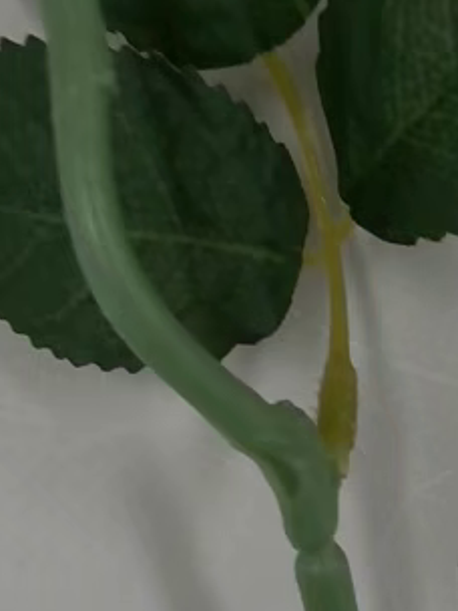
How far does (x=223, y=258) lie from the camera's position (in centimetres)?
8.5

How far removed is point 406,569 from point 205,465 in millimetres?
31

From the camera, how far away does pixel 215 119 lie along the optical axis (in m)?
0.086

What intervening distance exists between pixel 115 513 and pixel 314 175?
0.050 meters

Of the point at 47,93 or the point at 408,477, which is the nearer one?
the point at 47,93

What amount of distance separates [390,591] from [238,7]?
0.074 m

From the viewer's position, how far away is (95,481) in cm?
10.0

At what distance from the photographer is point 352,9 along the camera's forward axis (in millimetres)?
80

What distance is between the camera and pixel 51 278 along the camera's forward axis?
0.280 feet

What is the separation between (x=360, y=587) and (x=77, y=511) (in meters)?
0.039

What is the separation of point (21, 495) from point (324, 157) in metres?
0.057

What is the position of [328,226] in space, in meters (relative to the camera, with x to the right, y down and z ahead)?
(0.012, -0.010, 0.101)

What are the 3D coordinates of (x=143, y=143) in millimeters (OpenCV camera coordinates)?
(-9, -16, 83)

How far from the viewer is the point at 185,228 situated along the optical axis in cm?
8.4

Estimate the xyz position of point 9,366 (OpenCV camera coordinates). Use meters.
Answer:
(-0.028, 0.008, 0.099)

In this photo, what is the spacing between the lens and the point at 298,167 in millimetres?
101

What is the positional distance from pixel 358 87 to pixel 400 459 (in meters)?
0.048

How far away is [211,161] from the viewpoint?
0.280 feet

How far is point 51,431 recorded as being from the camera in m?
0.099
